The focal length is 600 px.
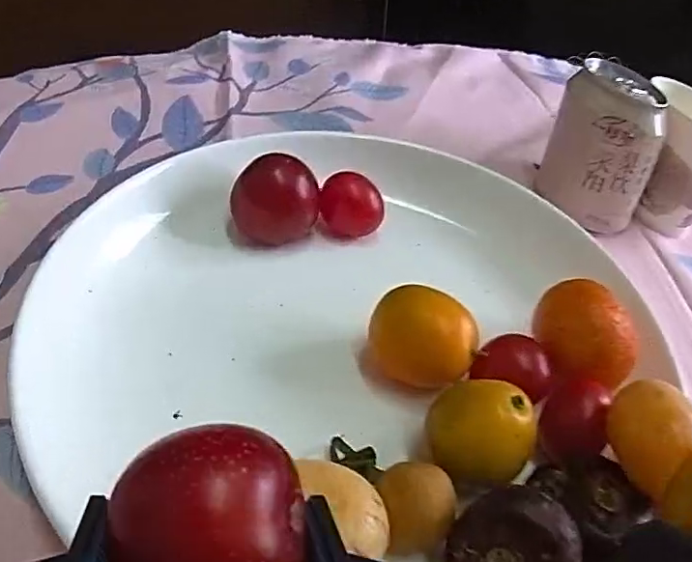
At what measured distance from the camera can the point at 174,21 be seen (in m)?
0.906

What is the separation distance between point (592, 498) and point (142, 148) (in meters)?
0.287

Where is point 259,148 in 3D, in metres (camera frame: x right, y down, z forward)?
(-0.040, -0.065, 0.284)

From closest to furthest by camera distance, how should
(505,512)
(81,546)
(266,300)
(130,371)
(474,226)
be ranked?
1. (81,546)
2. (505,512)
3. (130,371)
4. (266,300)
5. (474,226)

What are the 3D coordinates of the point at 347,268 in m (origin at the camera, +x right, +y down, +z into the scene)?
(0.001, -0.005, 0.267)

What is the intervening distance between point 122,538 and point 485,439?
0.118 metres

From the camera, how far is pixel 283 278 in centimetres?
25.5

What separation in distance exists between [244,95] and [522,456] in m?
0.290

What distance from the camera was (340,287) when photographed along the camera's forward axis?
25.8cm

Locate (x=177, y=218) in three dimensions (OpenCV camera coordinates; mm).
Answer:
(-73, -28, 255)

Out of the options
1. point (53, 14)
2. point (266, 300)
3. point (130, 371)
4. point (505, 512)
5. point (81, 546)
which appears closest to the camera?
point (81, 546)

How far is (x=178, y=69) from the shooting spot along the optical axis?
39.0 cm

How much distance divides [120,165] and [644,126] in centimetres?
29.0

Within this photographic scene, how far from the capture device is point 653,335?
0.768 ft

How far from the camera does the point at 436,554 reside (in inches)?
6.40

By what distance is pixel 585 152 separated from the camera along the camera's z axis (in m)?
0.312

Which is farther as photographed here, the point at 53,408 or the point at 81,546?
the point at 53,408

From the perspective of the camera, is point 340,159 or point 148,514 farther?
point 340,159

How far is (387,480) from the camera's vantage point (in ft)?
0.548

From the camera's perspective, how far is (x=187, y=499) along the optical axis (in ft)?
0.291

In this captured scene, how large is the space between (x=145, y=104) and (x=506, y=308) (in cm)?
24.6

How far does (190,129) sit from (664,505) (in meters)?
0.307

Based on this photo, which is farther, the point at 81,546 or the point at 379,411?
the point at 379,411
